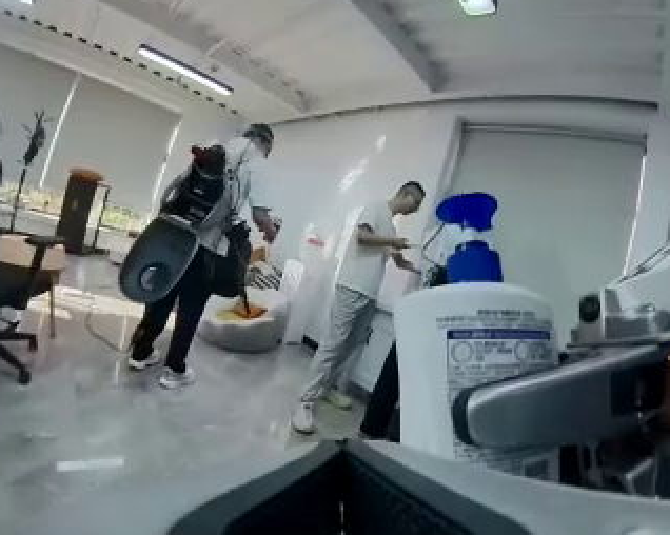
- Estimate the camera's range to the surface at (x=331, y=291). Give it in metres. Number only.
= 3.16
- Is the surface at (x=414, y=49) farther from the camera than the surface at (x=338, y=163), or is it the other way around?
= surface at (x=338, y=163)
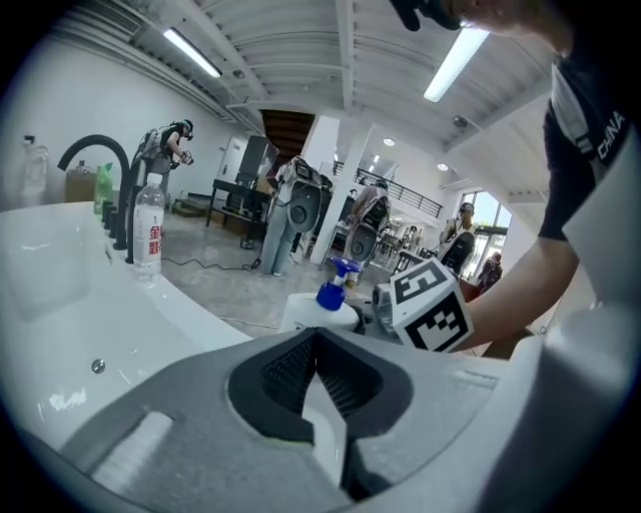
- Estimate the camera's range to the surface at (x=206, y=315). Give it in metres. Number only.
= 0.25
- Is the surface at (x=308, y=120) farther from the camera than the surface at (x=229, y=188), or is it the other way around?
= surface at (x=308, y=120)
